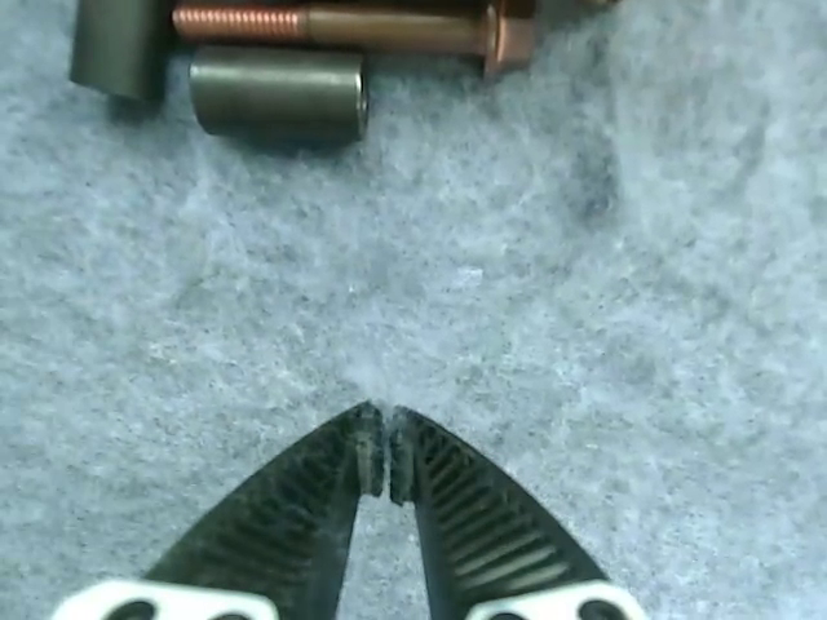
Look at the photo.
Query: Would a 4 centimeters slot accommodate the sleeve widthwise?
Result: yes
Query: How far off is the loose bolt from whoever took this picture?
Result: The loose bolt sits about 11.9 centimeters away.
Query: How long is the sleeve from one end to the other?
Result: Estimated 3.6 centimeters.
